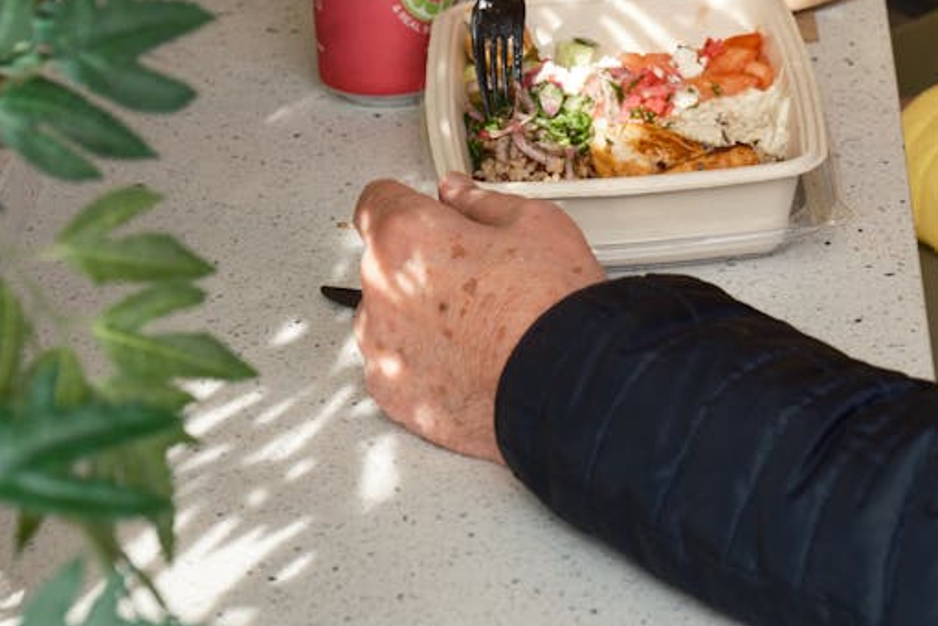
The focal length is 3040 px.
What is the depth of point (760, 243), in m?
1.23
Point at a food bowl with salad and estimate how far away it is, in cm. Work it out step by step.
Location: (641, 118)
Opposite edges: (424, 96), (825, 136)
Apparent size = sqrt((825 - 424)^2 + (136 - 96)^2) = 403 px
Physical size ≈ 16.8 cm
Distance from the camera = focal length * physical size / apparent size = 3040 * 16.8 / 403 = 126.7 cm
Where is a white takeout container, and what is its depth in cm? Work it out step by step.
Location: (676, 195)
Opposite edges: (430, 52), (812, 169)
Apparent size = sqrt((812 - 430)^2 + (169 - 52)^2) = 400 px
Physical size ≈ 16.3 cm
Distance from the camera = focal length * physical size / apparent size = 3040 * 16.3 / 400 = 123.9 cm
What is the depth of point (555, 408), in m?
1.09
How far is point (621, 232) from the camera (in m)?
1.23
